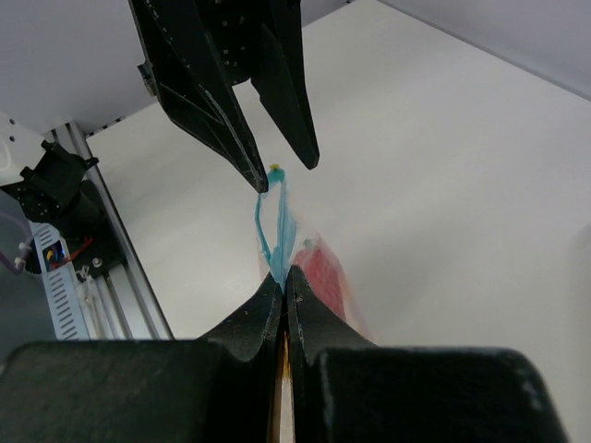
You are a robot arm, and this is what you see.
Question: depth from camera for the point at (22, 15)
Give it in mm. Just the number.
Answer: 590

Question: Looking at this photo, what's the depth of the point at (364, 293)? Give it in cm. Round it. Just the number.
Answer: 44

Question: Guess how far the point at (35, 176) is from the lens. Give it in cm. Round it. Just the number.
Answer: 43

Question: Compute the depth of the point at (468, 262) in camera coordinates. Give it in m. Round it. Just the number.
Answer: 0.44

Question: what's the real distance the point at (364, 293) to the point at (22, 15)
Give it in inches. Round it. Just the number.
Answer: 28

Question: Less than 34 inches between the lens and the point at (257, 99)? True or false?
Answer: True.

